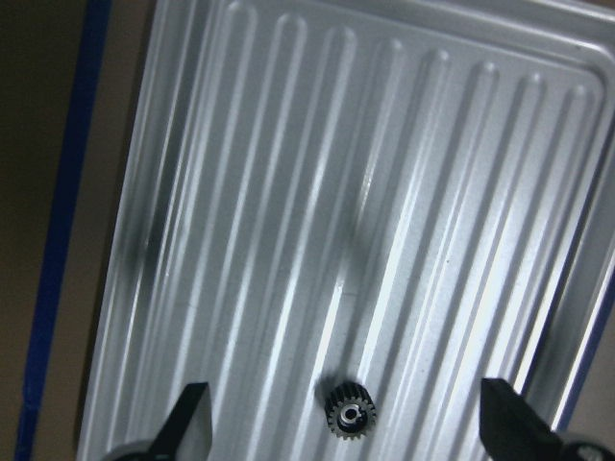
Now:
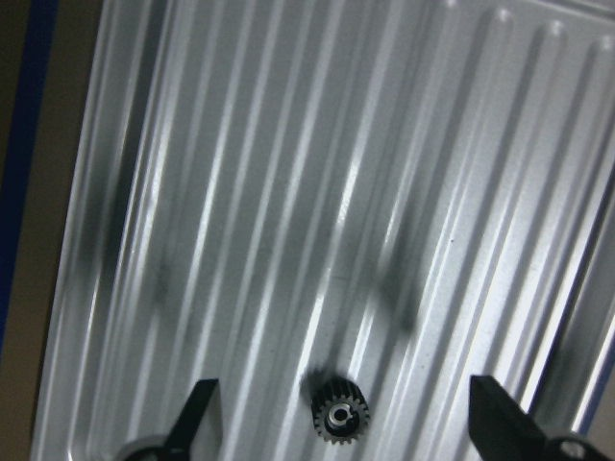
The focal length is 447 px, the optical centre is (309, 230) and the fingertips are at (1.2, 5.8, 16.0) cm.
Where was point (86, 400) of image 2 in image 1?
[124, 405]
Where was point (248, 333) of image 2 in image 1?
[269, 344]
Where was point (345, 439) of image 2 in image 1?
[355, 435]
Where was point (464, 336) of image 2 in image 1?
[459, 343]
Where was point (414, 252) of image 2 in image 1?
[415, 271]
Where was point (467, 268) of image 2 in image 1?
[461, 284]
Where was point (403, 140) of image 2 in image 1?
[404, 175]
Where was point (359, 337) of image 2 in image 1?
[367, 346]
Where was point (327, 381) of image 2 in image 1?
[338, 385]
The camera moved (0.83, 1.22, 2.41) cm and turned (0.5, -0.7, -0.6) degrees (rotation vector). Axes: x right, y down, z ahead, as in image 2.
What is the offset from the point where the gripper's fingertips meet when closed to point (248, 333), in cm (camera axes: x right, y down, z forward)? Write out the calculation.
Match in image 1: (269, 344)
Lens distortion: small
With the camera's turn undone = (269, 344) rotated by (-0.5, 0.7, 0.6) degrees = (273, 348)
Disparity in x = 273 - 248 = 25 px
Pixels from centre = 273 - 309 = -36 px
Depth = (focal length * move right - pixels from centre * move ahead) / disparity = (447 * 0.83 - (-36) * 2.41) / 25 = (371.01 - (-86.76)) / 25 = 457.77 / 25 = 18.3 cm
Right of the camera = (x - centre x) * depth / focal length = (248 - 309) * 18.3 / 447 = -2.5 cm
Down from the camera = (y - centre y) * depth / focal length = (333 - 230) * 18.3 / 447 = 4.2 cm
From the fingertips = (right, down, depth) - fingertips = (-2.5, 4.2, 18.3) - (1.2, 5.8, 16.0) = (-3.7, -1.6, 2.3) cm
Is that point where the fingertips would close? no
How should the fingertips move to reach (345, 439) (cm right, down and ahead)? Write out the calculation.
Match in image 1: (355, 435)
Lens distortion: small
With the camera's turn undone = (355, 435) rotated by (-0.5, 0.7, 0.6) degrees = (359, 441)
Disparity in x = 359 - 345 = 14 px
Pixels from centre = 359 - 309 = 50 px
Depth = (focal length * move right - pixels from centre * move ahead) / disparity = (447 * 0.83 - 50 * 2.41) / 14 = (371.01 - 120.5) / 14 = 250.51 / 14 = 17.9 cm
Right of the camera = (x - centre x) * depth / focal length = (345 - 309) * 17.9 / 447 = 1.4 cm
Down from the camera = (y - centre y) * depth / focal length = (439 - 230) * 17.9 / 447 = 8.4 cm
From the fingertips = (right, down, depth) - fingertips = (1.4, 8.4, 17.9) - (1.2, 5.8, 16.0) = (0.2, 2.6, 1.9) cm
Is that point where the fingertips would close? no
